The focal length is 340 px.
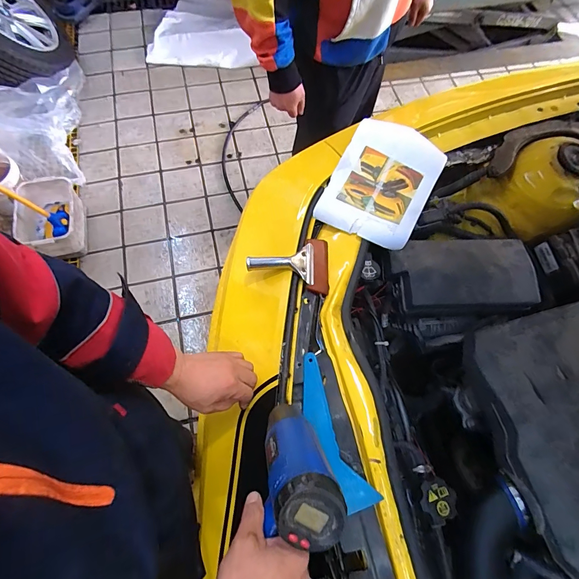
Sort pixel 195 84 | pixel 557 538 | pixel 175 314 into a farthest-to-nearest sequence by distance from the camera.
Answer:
pixel 195 84, pixel 175 314, pixel 557 538

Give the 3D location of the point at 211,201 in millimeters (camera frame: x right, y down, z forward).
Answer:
(-416, -472, 1821)

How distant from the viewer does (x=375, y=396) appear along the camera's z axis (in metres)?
0.603

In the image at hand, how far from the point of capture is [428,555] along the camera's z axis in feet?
1.901

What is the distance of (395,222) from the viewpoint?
722 millimetres

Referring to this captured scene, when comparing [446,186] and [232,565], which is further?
[446,186]

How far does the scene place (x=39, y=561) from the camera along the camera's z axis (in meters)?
0.193

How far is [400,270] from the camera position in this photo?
692 mm

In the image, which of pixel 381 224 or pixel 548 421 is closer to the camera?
pixel 548 421

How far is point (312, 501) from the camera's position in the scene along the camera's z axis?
1.061ft

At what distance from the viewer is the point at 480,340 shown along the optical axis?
642mm

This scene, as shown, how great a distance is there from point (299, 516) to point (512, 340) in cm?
53.3

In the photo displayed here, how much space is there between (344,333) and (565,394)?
1.252 feet

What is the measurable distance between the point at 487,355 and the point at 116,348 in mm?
616

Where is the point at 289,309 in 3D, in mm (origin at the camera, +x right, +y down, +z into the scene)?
(1, 40, 679)

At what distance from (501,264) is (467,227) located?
17.9 centimetres

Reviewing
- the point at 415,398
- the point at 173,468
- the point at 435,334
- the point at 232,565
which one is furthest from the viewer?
the point at 415,398

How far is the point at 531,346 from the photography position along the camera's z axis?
63.0 centimetres

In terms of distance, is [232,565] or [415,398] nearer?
[232,565]

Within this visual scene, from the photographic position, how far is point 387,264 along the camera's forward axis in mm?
737

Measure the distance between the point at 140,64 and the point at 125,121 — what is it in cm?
57.4

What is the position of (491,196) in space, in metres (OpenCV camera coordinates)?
(0.495, -0.228, 0.837)

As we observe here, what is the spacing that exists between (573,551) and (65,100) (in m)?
2.842
